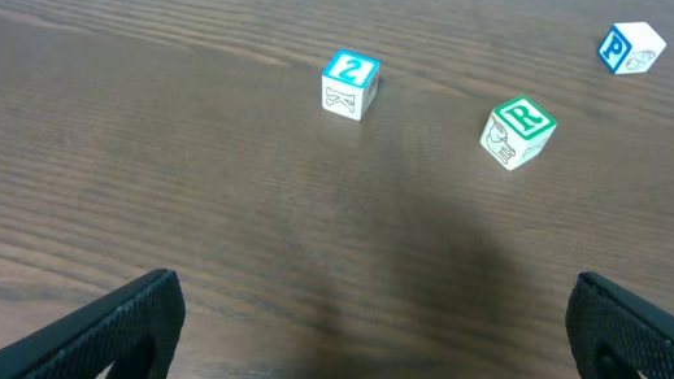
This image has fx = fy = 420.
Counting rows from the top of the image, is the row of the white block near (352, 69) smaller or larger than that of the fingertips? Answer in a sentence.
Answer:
The row number is smaller for the white block near (352, 69).
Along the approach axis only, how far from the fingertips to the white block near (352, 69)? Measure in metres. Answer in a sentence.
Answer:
The approach-axis offset between the TCP and the white block near (352, 69) is 0.189 metres.
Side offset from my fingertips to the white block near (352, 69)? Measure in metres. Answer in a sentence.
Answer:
The lateral offset of the white block near (352, 69) from the gripper fingertips is 0.012 metres left.
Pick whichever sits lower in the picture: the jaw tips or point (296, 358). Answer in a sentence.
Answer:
Point (296, 358) is lower in the picture.
